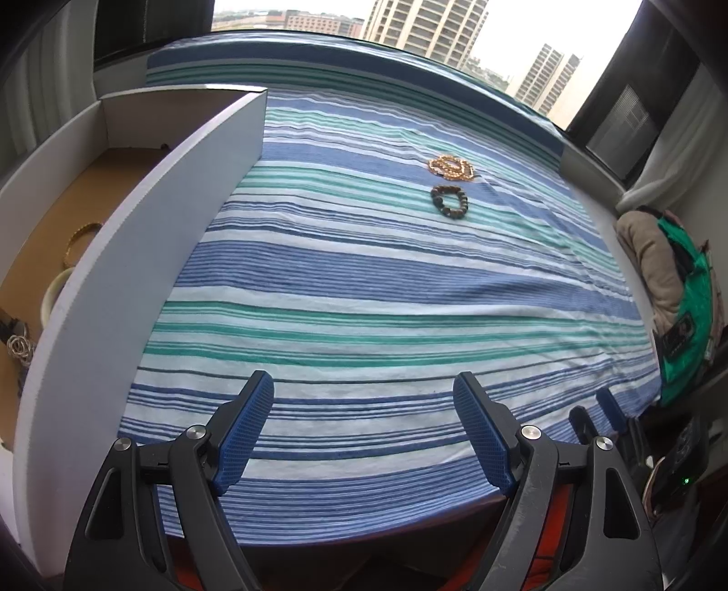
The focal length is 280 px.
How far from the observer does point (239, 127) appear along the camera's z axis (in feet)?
0.753

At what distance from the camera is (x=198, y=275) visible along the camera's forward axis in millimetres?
222

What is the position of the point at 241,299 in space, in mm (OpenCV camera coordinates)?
(-101, -2, 222)

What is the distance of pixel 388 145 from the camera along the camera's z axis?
1.388 ft

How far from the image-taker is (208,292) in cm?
21.5

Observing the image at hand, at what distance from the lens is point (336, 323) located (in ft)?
0.772

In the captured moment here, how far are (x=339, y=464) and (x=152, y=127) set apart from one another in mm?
472

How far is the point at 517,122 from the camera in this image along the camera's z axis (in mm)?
598

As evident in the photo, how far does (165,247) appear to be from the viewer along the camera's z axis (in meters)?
0.181

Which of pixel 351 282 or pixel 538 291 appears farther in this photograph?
pixel 538 291

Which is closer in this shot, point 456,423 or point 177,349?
point 177,349

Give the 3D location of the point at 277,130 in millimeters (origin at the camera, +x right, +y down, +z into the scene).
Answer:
(-133, -270, 371)

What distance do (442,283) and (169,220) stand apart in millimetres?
265

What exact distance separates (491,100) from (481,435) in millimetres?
813

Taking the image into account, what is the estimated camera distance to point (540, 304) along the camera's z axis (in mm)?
319

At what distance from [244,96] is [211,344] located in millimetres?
273

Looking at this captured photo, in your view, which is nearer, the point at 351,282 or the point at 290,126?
the point at 351,282

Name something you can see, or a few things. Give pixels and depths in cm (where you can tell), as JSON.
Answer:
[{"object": "white-walled cardboard box", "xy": [150, 255], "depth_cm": 16.1}, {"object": "dark beaded bracelet", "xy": [449, 201]}, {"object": "golden-amber beaded strand", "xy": [451, 167]}]
